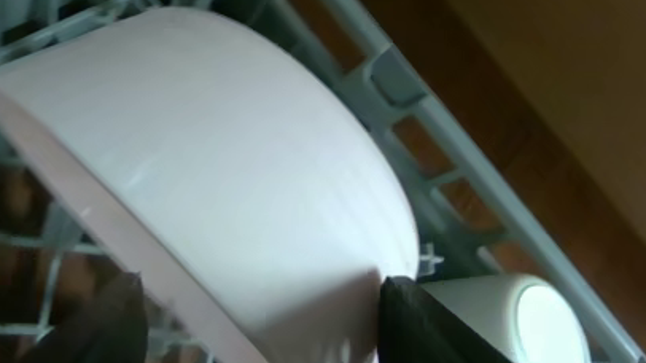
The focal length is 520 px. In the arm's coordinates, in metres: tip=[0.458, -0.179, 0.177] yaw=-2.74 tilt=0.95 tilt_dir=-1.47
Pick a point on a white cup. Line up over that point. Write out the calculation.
White cup: pixel (538, 323)
Spot straight below the gripper: (260, 301)
Offset right in the picture ≈ 0.170 m
Offset up in the picture ≈ 0.005 m (measured parallel to the ground, though from here the point appears below the landing spot)
Picture right, in the arm's axes = (cos(yaw), sin(yaw)) = (cos(-2.74), sin(-2.74)) = (-0.920, -0.391)
Picture up, in the arm's axes = (-sin(yaw), cos(yaw)) = (0.391, -0.920)
Move = offset right * picture right + offset up * picture up = 0.170 * (-0.920, -0.391) + 0.005 * (0.391, -0.920) = (-0.154, -0.071) m
Goal = tip + move = (0.458, -0.179) + (-0.154, -0.071) = (0.304, -0.250) m
Length of the move = sqrt((-0.154)^2 + (-0.071)^2) = 0.170 m
Lined up before the move (within 0.02 m)? 0.170 >= 0.02, so no
